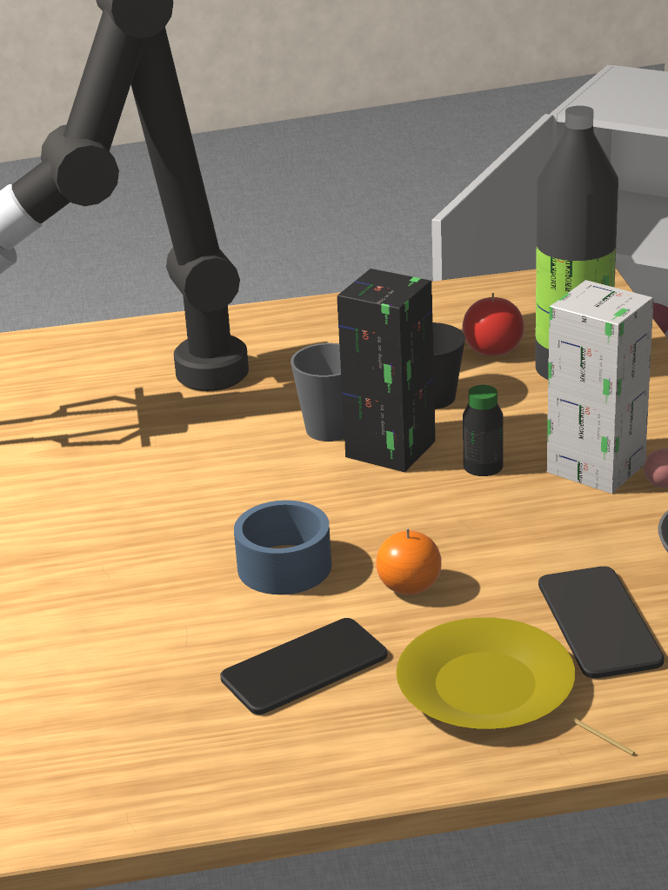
In camera coordinates, the bottle near (x=573, y=222) has a depth of 1.89 m.
Taking depth into account, the bottle near (x=573, y=222) and the phone near (x=600, y=622) are 0.50 m apart.
The camera sees the phone near (x=600, y=622) at a depth of 1.59 m.
A straight line from the box near (x=387, y=368) to the point at (x=460, y=206) would be 0.74 m long.
